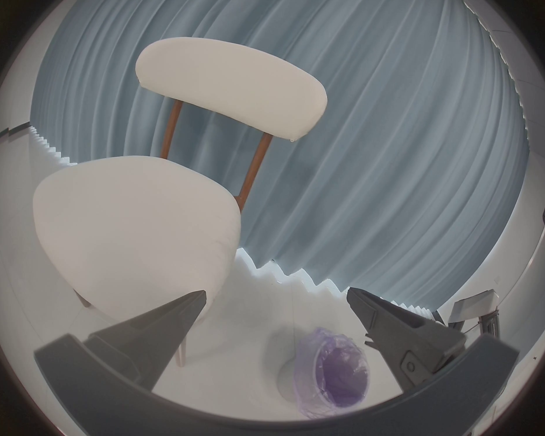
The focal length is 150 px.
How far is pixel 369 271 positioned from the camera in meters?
0.848

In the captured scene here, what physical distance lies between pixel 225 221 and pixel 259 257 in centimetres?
50.5

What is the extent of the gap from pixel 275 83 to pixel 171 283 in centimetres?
37.5

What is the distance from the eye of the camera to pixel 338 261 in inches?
29.11

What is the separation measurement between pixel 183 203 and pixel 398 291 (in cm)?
147.8

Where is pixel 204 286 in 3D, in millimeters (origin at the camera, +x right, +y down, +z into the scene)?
(-81, 81, 160)

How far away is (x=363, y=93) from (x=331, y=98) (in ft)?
0.389

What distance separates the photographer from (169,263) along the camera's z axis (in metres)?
0.157

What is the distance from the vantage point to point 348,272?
2.770 feet

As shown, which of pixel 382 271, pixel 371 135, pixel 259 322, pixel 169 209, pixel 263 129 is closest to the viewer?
pixel 169 209

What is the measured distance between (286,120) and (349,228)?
60.9cm

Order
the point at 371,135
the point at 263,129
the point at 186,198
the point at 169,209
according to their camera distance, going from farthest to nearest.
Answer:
the point at 371,135, the point at 263,129, the point at 186,198, the point at 169,209

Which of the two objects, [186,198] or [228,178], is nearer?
[186,198]

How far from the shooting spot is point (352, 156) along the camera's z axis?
531 millimetres

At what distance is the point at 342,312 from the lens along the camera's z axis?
0.786m

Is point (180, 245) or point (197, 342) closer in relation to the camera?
point (180, 245)

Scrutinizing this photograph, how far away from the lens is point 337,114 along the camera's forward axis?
433mm

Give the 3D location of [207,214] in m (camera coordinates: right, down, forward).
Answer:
(-0.119, -0.007, 0.262)

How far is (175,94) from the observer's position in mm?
263

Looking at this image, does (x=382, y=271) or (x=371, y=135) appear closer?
(x=371, y=135)

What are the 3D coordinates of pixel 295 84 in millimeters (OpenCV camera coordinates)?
(44, -262, 234)

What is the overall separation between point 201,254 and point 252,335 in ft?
1.663

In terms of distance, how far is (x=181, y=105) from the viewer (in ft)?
1.085
